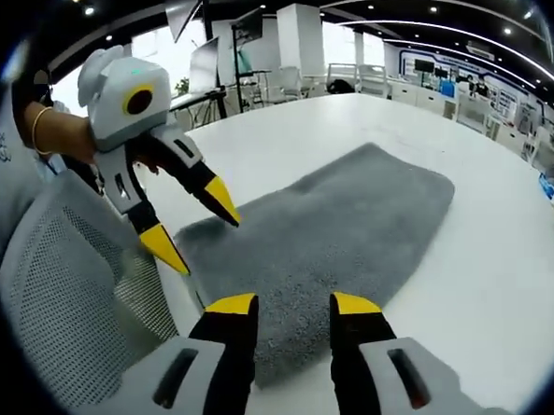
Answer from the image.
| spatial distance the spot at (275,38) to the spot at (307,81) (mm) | 2093 |
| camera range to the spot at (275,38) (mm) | 3715 |
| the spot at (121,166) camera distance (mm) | 128 |
